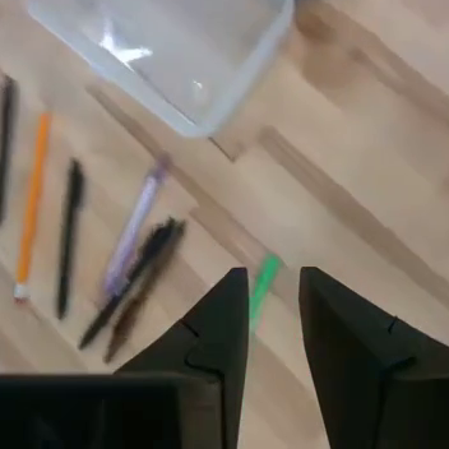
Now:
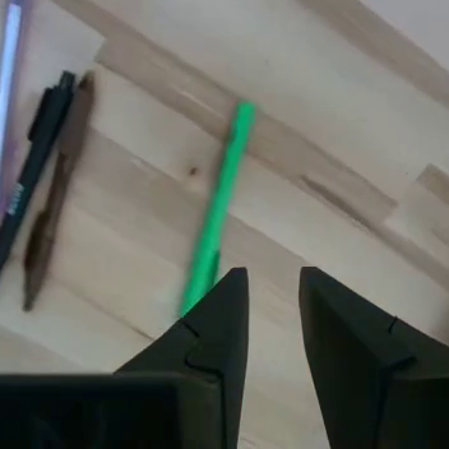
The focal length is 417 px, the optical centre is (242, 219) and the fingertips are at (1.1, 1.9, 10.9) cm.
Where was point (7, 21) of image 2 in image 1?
[145, 185]
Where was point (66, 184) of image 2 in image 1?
[152, 286]
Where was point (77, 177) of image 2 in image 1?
[159, 283]
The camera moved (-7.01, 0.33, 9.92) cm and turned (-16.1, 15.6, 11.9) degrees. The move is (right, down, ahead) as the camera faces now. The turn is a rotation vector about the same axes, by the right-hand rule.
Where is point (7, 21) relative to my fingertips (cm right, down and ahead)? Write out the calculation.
Same point in image 1: (145, 185)
Lens distortion: small
Without the rotation = (145, 185) rotated by (16.1, -15.6, -11.9) degrees = (-17, 88)
Parallax in y = 88 - 21 = 67 px
Pixels from centre = 88 - 219 = -131 px
Depth = (focal length * move down - pixels from centre * move ahead) / parallax = (417 * 0.33 - (-131) * 9.92) / 67 = (137.61 - (-1299.52)) / 67 = 1437.13 / 67 = 21.4 cm
Right of the camera: about -12.2 cm
Down from the camera: about -10.4 cm
From the fingertips = (right, down, depth) - fingertips = (-12.2, -10.4, 21.4) - (1.1, 1.9, 10.9) = (-13.3, -12.3, 10.5) cm
Is that point where the fingertips would close? no
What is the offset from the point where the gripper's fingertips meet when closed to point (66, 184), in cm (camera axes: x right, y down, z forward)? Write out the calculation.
Same point in image 1: (152, 286)
Lens distortion: small
Without the rotation = (152, 286) rotated by (16.1, -15.6, -11.9) degrees = (30, 200)
Parallax in x = 30 - 66 = -36 px
Pixels from centre = 30 - 242 = -212 px
Depth = (focal length * move right - pixels from centre * move ahead) / parallax = (417 * (-7.01) - (-212) * 9.92) / (-36) = (-2923.17 - (-2103.04)) / (-36) = -820.13 / (-36) = 22.8 cm
Right of the camera = (x - centre x) * depth / focal length = (66 - 242) * 22.8 / 417 = -9.6 cm
Down from the camera = (y - centre y) * depth / focal length = (184 - 219) * 22.8 / 417 = -1.9 cm
From the fingertips = (right, down, depth) - fingertips = (-9.6, -1.9, 22.8) - (1.1, 1.9, 10.9) = (-10.7, -3.8, 11.9) cm
Is that point where the fingertips would close? no
